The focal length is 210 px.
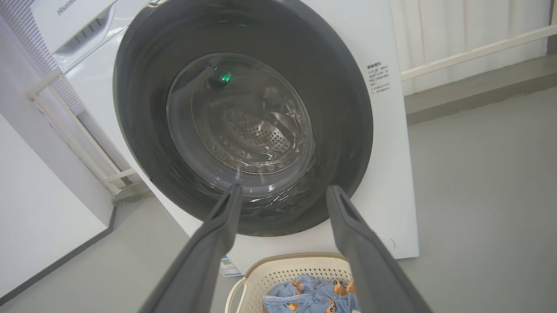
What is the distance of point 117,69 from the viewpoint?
34.4 centimetres

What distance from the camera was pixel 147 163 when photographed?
1.457 feet

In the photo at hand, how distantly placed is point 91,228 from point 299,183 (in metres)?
1.449

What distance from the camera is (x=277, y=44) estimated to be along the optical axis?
28.9cm

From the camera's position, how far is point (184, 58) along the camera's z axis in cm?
33.8

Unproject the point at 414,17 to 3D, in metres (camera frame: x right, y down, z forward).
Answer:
(0.601, -0.613, 0.895)

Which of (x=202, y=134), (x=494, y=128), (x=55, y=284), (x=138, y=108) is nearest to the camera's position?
(x=138, y=108)

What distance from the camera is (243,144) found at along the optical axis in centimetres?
46.2

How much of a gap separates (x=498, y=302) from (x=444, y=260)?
0.388 feet

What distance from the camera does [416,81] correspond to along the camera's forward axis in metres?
1.083

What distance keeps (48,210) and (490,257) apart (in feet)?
6.177

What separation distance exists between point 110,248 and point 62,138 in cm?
74.9

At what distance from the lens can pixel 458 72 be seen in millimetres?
1027

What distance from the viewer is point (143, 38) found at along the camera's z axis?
0.312 metres

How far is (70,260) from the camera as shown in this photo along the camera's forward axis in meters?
1.240

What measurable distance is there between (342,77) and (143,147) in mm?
396

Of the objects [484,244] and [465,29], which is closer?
[484,244]

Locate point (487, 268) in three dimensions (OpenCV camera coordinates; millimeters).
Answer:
(460, 243, 435)

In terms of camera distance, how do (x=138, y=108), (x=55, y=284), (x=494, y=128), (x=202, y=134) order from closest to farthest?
(x=138, y=108) < (x=202, y=134) < (x=494, y=128) < (x=55, y=284)

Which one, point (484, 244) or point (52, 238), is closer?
point (484, 244)

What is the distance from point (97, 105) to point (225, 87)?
272mm

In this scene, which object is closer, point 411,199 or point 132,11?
point 132,11

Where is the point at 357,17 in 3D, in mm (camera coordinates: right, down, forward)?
(110, -190, 284)
